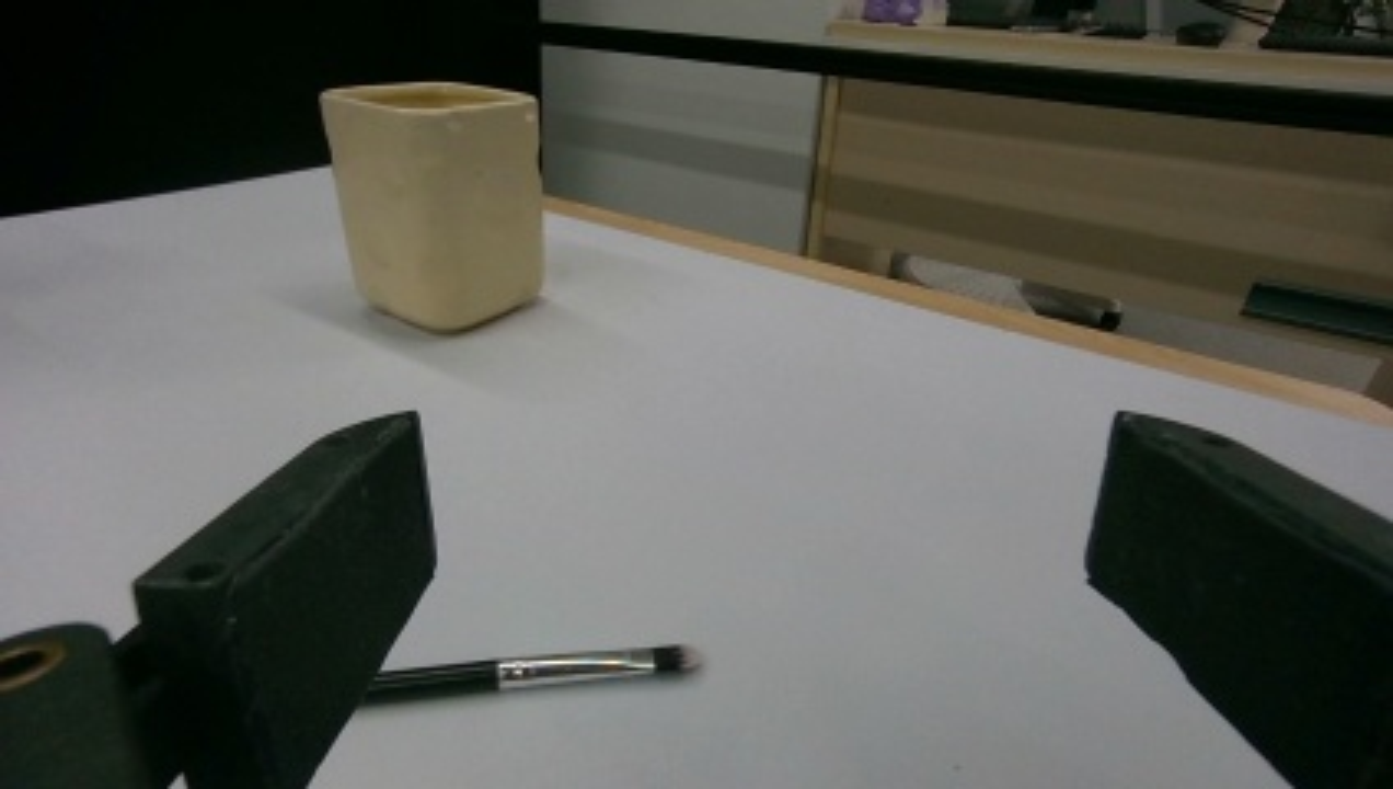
Of the brush at column 543, row 672 and the cup at column 438, row 202, which is a longer way from the camera? The cup.
More than 6.1 centimetres wide: is that true of the cup at column 438, row 202? Yes or no? Yes.
what's the real distance the cup at column 438, row 202 to the brush at column 543, row 672
Use centimeters. ~22.5 centimetres.
